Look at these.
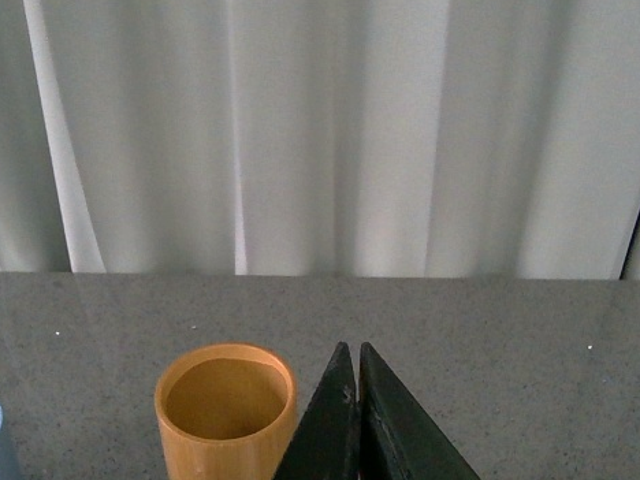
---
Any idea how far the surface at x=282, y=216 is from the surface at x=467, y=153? About 20.7 cm.
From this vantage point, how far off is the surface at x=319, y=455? About 7.0 cm.
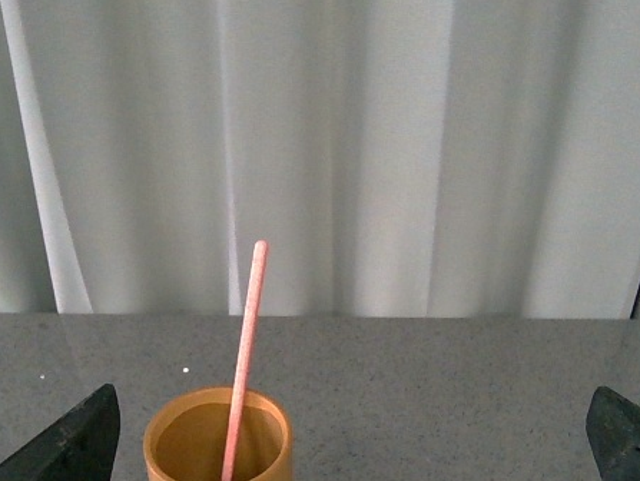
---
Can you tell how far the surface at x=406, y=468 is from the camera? About 44.7 cm.
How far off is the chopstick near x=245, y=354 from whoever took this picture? About 33.1 cm.
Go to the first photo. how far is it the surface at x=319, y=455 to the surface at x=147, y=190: About 57.8 cm.
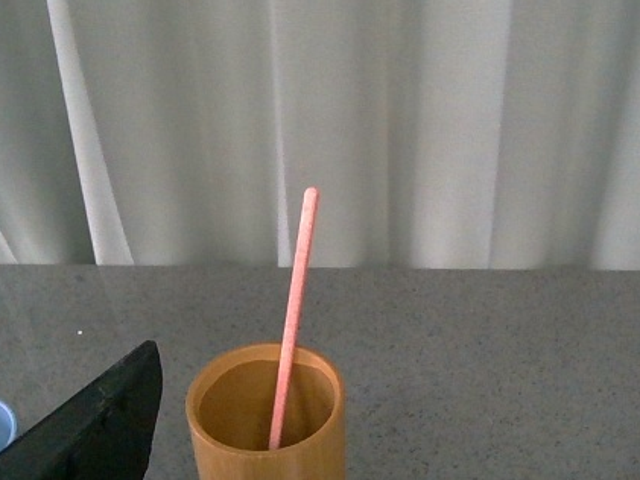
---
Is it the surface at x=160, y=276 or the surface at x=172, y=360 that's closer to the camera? The surface at x=172, y=360.
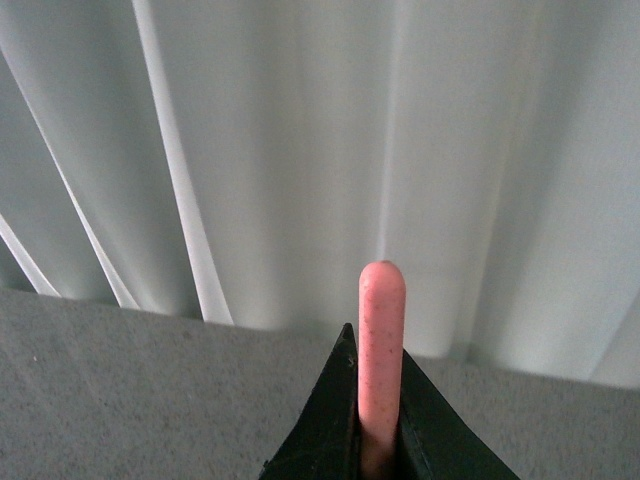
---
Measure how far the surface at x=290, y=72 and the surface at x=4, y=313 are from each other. About 49.4 cm.
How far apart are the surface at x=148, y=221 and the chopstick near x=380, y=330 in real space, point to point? About 41.5 cm.
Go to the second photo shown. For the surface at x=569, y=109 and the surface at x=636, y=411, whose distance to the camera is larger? The surface at x=569, y=109.
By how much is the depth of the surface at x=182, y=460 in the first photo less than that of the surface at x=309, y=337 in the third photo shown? 26.7 cm.
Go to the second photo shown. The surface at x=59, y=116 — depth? About 52.5 cm.
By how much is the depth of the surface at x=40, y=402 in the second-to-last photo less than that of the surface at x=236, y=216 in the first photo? 11.0 cm.
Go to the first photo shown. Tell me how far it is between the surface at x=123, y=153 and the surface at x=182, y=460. About 37.9 cm.
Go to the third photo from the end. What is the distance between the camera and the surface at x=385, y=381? About 54.3 cm.
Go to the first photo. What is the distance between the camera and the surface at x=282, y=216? About 60.9 cm.
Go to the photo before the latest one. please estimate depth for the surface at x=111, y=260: About 67.1 cm.
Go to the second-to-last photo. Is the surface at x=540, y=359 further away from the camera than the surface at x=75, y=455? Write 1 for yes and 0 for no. 1
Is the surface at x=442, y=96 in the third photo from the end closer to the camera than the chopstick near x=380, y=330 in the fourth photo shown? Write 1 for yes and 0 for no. 0
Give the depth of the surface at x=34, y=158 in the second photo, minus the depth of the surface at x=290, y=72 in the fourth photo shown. 22.1 cm.
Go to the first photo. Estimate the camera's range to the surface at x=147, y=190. About 60.8 cm.
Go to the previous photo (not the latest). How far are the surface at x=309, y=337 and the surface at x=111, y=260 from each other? About 25.6 cm.
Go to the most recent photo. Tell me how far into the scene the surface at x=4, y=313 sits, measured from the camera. About 51.7 cm.
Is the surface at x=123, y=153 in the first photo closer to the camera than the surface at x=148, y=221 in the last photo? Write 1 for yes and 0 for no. 0
